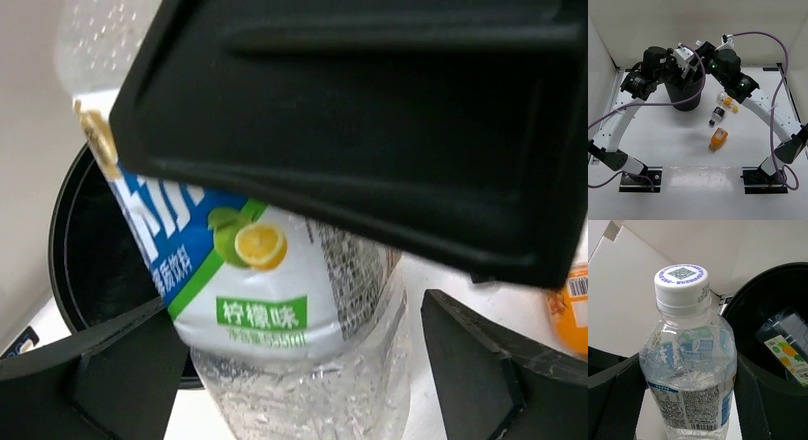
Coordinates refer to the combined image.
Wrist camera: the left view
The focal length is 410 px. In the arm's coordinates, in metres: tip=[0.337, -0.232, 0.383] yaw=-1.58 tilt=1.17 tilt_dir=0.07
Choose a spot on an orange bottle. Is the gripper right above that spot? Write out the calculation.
Orange bottle: at (585, 310)
Going straight down, the gripper lands at: (306, 297)
Offset right in the image: about 0.212 m
Offset up in the image: about 0.027 m (measured in the arm's xy plane; from this camera angle, the point appears below the landing spot)
Image right, in the arm's axes = (cos(yaw), sin(yaw)) = (cos(-1.58), sin(-1.58)) = (-0.009, -1.000)
Image up, in the arm's axes = (-sin(yaw), cos(yaw)) = (1.000, -0.009)
Move = offset right * image right + offset up * image up = 0.212 * (-0.009, -1.000) + 0.027 * (1.000, -0.009) = (0.025, -0.212) m
Target = tip + move = (0.337, -0.232) + (0.025, -0.212) = (0.362, -0.444) m
Distance to move = sqrt(0.025^2 + (-0.212)^2) = 0.213 m
Lined up (within 0.02 m)? 0.213 >= 0.02, so no
